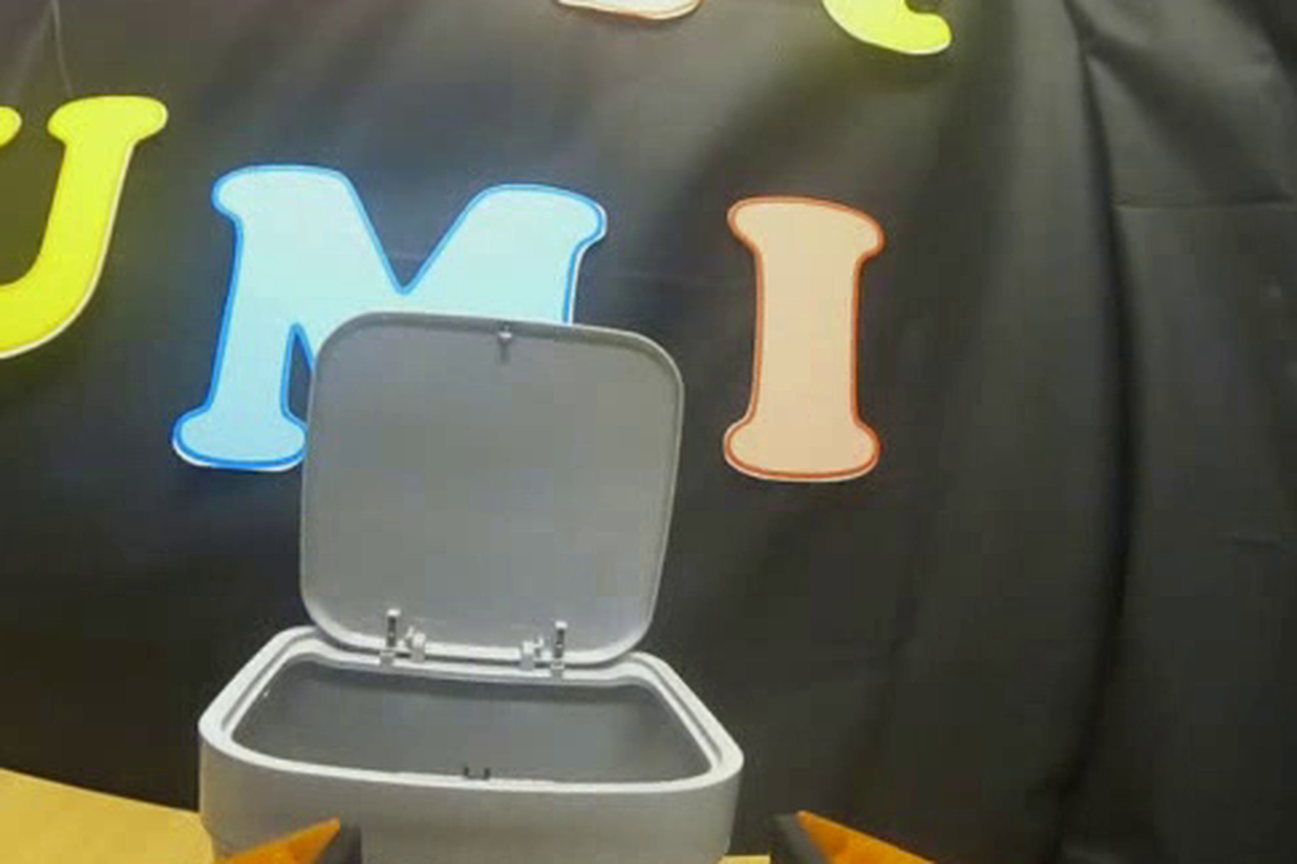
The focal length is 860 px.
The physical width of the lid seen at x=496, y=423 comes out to 19.3 cm.
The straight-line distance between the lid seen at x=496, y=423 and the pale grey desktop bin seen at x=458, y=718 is 18.2 cm.
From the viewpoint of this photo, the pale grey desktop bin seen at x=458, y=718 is 44.7 cm away.
